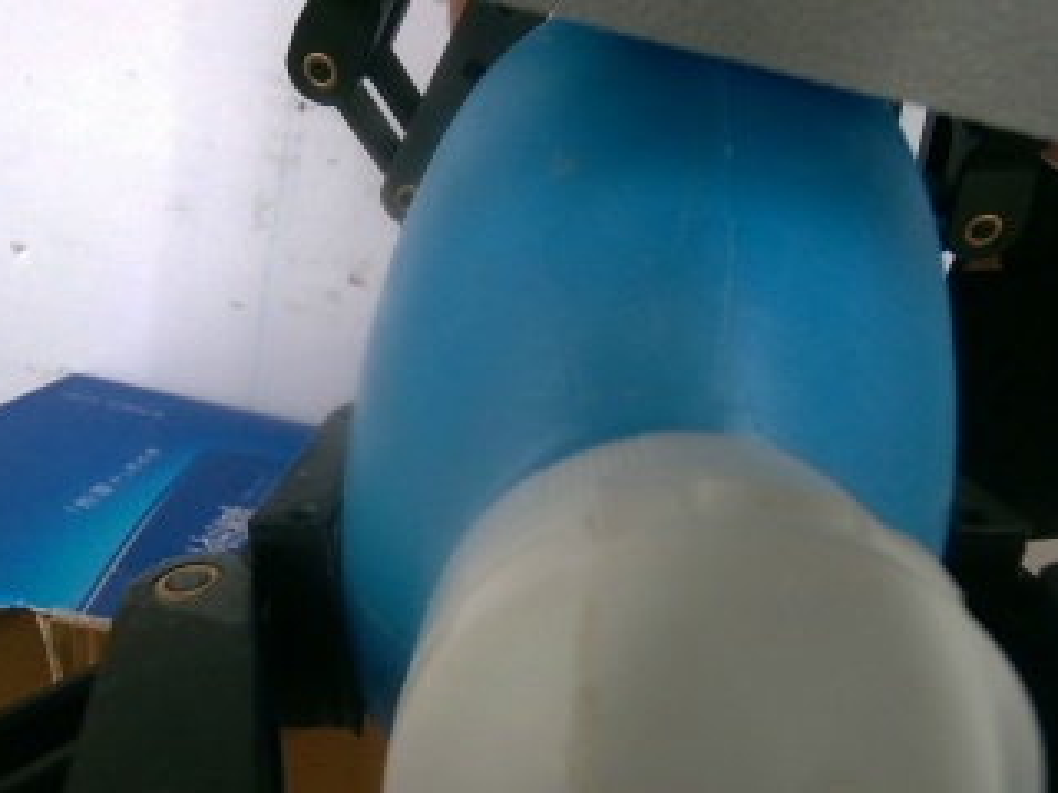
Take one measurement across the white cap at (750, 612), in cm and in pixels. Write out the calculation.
Actual size ≈ 4.5 cm
Edge pixels: (431, 612), (967, 612)
Size in the image = 967 - 431 = 536 px
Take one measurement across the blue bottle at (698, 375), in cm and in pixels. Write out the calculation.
Actual size ≈ 7.1 cm
Edge pixels: (365, 375), (950, 375)
Size in the image = 950 - 365 = 585 px
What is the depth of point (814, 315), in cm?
7.7
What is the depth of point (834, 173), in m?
0.082
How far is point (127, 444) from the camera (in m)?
0.295
